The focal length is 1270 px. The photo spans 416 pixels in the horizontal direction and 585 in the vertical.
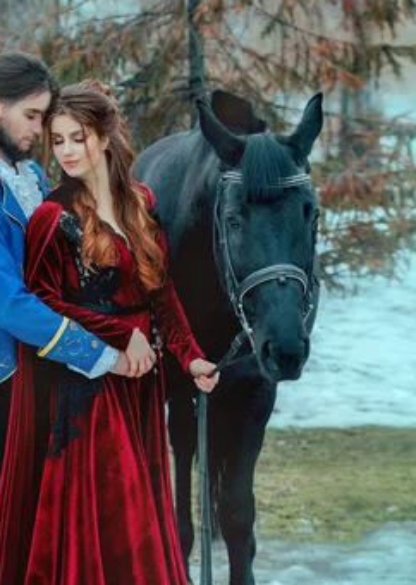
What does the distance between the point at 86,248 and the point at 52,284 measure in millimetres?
133

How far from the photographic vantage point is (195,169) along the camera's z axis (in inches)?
156

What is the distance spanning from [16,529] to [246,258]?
91cm

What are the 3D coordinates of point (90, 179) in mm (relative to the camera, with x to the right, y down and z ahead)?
(-299, -286, 3225)

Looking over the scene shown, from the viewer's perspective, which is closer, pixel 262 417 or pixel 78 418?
pixel 78 418

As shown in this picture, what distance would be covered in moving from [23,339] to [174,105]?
433 centimetres

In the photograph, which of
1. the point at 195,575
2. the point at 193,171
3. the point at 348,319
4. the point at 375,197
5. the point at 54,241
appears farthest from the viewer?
the point at 348,319

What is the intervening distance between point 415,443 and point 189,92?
3.24m

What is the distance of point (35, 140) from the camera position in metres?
3.35

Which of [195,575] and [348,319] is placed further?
[348,319]

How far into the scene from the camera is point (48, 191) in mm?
3420

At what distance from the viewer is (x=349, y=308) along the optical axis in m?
14.8

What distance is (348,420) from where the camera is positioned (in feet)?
31.8

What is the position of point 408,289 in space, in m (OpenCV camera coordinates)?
(2.40, -0.03, 15.39)

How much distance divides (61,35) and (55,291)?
466 cm

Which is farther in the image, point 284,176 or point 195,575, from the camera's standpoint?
point 195,575

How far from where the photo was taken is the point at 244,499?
4.13 m

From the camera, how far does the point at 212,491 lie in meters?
4.71

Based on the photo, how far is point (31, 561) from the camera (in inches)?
125

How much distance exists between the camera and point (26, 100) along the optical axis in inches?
129

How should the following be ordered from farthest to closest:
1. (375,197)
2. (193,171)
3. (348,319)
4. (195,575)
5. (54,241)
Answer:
(348,319)
(375,197)
(195,575)
(193,171)
(54,241)

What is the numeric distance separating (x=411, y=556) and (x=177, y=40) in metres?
3.18

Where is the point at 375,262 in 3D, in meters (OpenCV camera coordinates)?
(1.04, -0.19, 7.94)
